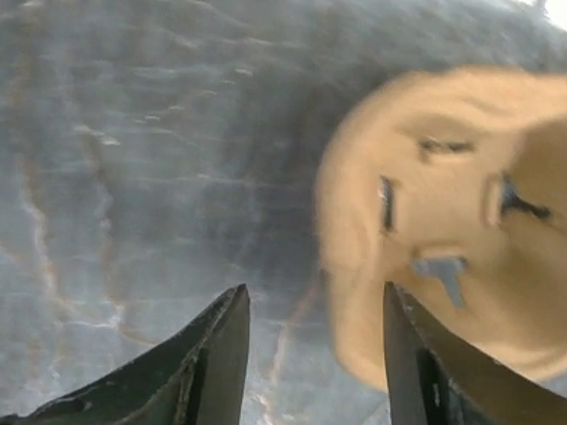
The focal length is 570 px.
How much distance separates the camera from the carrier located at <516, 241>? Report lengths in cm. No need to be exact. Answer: About 21 cm
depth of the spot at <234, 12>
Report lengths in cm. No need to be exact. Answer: About 18 cm
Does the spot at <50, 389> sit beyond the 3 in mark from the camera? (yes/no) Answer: Yes
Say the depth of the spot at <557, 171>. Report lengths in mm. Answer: About 183 mm
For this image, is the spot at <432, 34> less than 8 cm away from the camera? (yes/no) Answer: No
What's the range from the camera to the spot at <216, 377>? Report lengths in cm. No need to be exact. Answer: About 10 cm
